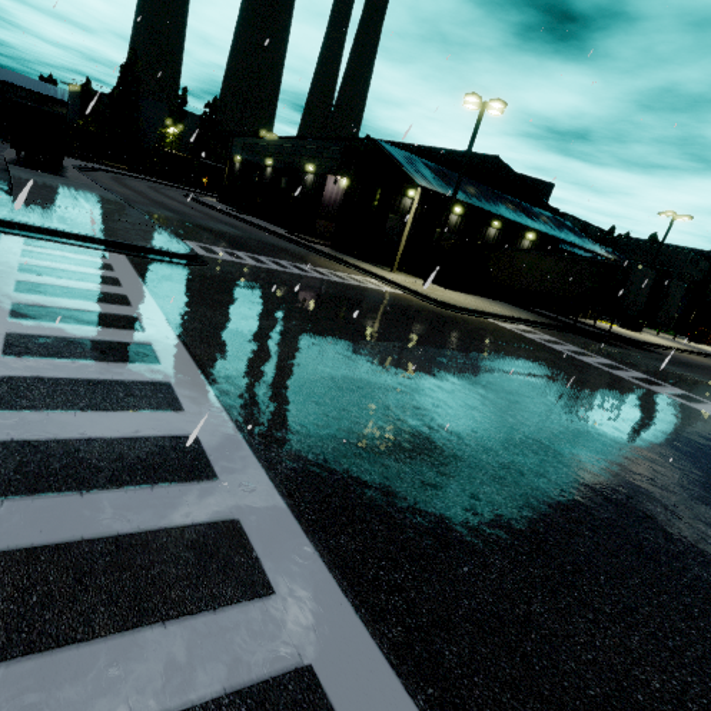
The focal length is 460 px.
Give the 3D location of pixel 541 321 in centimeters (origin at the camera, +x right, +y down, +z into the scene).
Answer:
(1037, -195, 2608)

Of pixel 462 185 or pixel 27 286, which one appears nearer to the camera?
pixel 27 286

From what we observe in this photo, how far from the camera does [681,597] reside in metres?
4.89

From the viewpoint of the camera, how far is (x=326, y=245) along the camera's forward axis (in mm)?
34465

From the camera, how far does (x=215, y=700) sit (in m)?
2.55

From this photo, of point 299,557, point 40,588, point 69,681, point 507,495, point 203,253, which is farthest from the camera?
point 203,253

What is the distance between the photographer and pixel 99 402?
508 centimetres

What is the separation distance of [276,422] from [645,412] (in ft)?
36.7

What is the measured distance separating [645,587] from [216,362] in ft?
20.2

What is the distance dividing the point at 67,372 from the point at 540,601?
571 centimetres

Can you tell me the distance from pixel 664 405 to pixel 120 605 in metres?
15.9

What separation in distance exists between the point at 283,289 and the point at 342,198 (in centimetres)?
2486

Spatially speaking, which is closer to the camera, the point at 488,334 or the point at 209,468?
the point at 209,468

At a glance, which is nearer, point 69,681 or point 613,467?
point 69,681

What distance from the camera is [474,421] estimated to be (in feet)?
26.6

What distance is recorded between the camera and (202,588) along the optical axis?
3.20m

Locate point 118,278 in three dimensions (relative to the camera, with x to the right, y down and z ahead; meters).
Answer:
(-5.48, -1.79, 10.30)

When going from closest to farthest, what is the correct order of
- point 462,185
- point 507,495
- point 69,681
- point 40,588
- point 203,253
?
point 69,681
point 40,588
point 507,495
point 203,253
point 462,185

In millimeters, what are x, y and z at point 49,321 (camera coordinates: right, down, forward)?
(-4710, -534, 6839)

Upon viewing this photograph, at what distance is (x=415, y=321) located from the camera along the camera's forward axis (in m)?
16.1

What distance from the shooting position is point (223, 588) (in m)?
3.26

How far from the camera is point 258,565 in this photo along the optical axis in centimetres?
355

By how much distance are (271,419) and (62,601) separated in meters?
3.28
